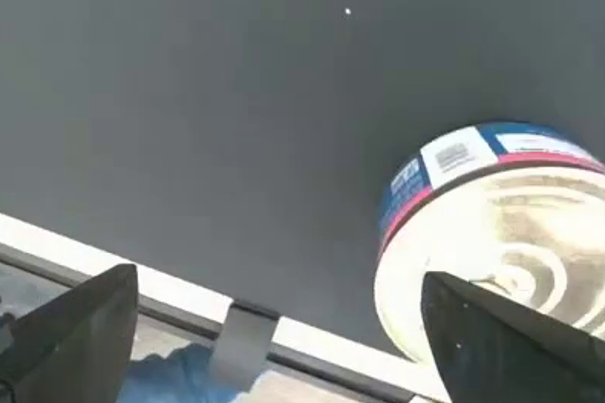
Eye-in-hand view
The Euclidean distance from the gripper fingertips to the gold-topped can at (x=530, y=273) is 8.7cm.
